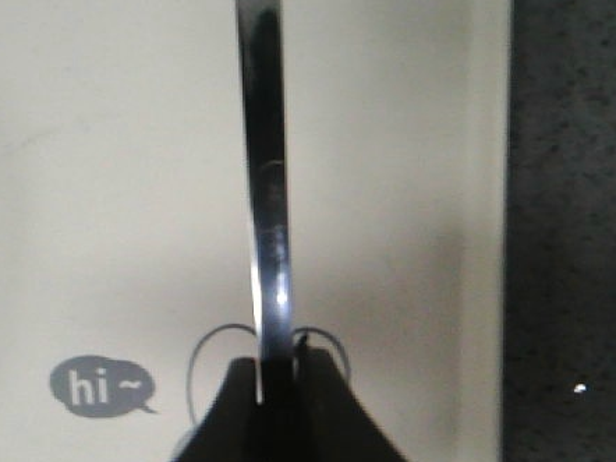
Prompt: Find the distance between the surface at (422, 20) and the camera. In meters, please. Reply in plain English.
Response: The distance between the lens and the surface at (422, 20) is 0.20 m.

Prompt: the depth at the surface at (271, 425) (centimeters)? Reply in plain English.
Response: The surface at (271, 425) is at a depth of 9 cm.

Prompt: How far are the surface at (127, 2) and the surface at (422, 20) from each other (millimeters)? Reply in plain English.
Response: Going straight from the surface at (127, 2) to the surface at (422, 20) covers 88 mm.

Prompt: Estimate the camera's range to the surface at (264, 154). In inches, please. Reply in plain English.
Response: Along the camera's viewing axis, the surface at (264, 154) is 4 in out.

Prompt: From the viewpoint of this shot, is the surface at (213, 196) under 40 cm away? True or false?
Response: True

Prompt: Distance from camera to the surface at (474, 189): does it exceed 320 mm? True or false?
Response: False

